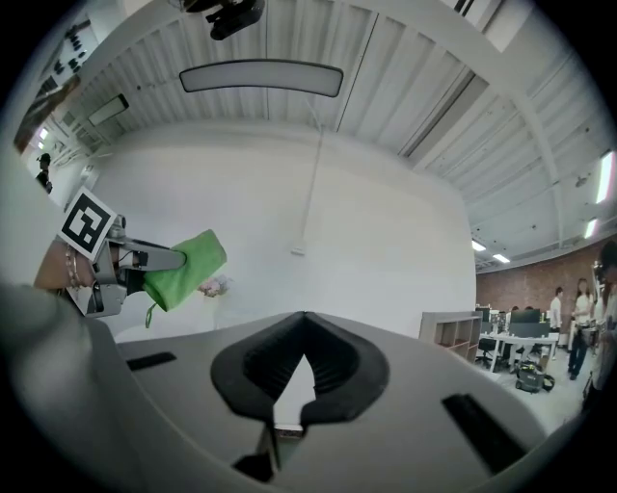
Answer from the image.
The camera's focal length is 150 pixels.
Check the photo: how much farther is point (372, 183) than the cloth at (186, 270)? Give it in cm. Roughly is fine. Tell me briefly.
Roughly 92 cm.
What's the camera's distance to point (190, 274)? Give it in cm. Roughly is fine. Answer in a sentence.
It's about 21 cm away.
Tell me how far into the scene point (231, 300) sits, measured from the camera. Give it in cm. Roughly is fine. Answer in a sentence.
Its depth is about 76 cm.
How far away from the viewer does point (307, 211) sit? Give it in cm. Roughly is fine. Tell me briefly.
About 97 cm from the camera.
Point (233, 140) is it farther from camera than point (360, 285)? (yes/no)
Yes.
Report the depth value at point (179, 294). Give it in cm. Roughly is fine. Tell me briefly.
Depth: 18 cm.
Now find how far the cloth at (186, 270) is from point (233, 140). Give it in cm. Roughly is fine. Tell me briefly.
About 139 cm apart.
distance from point (307, 211) to point (179, 294)? Give it in cm. Roughly is fine. Tell me briefly.
Straight line: 86 cm.
